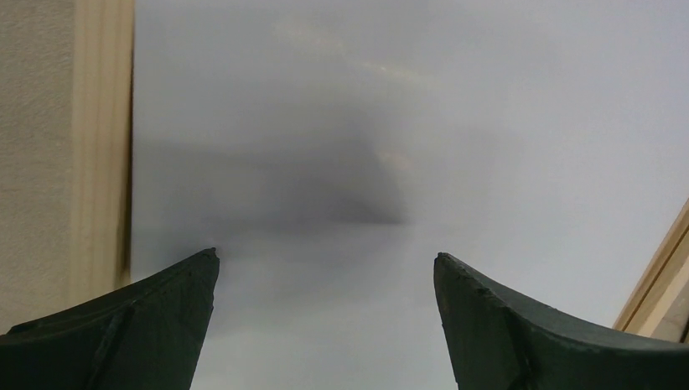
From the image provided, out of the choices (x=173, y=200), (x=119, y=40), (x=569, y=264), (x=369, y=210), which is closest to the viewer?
(x=119, y=40)

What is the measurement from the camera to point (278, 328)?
0.182 metres

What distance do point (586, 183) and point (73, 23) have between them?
244mm

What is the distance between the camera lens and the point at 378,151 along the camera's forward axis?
16.1 centimetres

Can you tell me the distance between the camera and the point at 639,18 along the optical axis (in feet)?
0.556

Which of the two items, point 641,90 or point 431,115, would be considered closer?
point 431,115

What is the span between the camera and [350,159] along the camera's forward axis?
15.9cm

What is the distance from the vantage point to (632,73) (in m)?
0.180

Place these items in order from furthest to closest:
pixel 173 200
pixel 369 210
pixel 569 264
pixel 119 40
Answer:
pixel 569 264 > pixel 369 210 > pixel 173 200 > pixel 119 40

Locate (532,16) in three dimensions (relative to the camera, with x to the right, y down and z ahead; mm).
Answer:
(82, -78, 156)

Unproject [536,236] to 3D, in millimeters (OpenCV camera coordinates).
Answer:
(110, 24, 204)

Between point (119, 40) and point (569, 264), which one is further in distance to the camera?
point (569, 264)

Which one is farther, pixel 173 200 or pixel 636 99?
pixel 636 99

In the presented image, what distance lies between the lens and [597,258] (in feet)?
0.740

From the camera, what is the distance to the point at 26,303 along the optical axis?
146 mm

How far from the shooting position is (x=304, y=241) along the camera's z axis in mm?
168

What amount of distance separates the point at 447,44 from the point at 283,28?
68 millimetres

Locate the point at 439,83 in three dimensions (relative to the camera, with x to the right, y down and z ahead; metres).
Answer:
(0.041, -0.048, 0.156)

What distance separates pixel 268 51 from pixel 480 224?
5.30 inches

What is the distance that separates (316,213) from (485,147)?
0.088 m

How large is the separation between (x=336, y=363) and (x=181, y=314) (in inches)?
4.61

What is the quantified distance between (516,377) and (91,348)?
89 mm

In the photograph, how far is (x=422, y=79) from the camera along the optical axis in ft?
0.505
